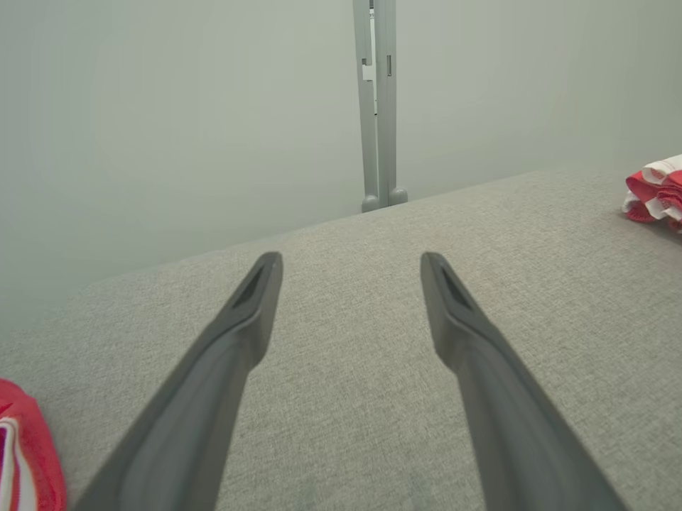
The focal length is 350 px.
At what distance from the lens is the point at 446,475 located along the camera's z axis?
0.510ft

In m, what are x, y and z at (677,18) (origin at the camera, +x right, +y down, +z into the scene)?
(0.826, -0.581, 0.782)

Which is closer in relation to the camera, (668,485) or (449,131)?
(668,485)

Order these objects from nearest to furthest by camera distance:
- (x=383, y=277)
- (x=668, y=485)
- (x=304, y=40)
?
1. (x=668, y=485)
2. (x=383, y=277)
3. (x=304, y=40)

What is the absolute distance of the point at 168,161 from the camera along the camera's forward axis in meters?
0.570

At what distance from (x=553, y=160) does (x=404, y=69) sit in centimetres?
50.4

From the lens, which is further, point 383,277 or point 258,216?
point 258,216

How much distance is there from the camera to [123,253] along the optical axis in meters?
0.618

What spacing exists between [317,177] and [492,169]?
0.441 m

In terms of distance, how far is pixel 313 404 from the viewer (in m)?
0.190

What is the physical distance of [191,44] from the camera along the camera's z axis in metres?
0.502

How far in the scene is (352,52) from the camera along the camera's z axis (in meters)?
0.589

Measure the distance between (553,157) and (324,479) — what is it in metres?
0.967

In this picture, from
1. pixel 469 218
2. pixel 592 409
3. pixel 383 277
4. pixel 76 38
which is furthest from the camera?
pixel 76 38

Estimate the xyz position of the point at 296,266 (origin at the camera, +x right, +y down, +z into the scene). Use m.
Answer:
(-0.039, 0.010, 0.307)

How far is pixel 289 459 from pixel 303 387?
0.040 meters

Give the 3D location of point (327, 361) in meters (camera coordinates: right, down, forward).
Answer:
(-0.008, 0.065, 0.213)

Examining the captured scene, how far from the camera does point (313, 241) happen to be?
348 mm

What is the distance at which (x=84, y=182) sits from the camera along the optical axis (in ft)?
1.777

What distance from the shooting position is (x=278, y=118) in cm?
59.9

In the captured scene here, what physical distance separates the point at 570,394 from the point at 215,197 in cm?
59.5

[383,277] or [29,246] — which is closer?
[383,277]

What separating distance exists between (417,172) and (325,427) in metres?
0.668
